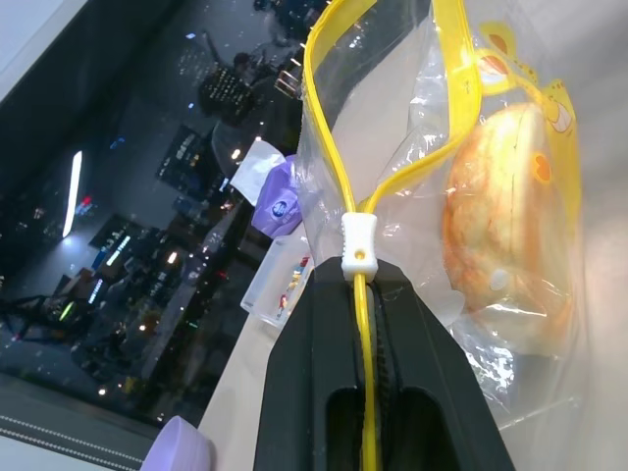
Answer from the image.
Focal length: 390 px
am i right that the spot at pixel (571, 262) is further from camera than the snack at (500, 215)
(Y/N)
Y
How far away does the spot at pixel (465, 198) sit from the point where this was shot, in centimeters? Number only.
14
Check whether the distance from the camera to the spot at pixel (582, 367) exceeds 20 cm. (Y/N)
N
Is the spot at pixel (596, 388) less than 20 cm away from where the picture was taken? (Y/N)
Y
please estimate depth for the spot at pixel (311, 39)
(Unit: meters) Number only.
0.13
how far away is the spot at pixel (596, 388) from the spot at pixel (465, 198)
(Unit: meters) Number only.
0.09
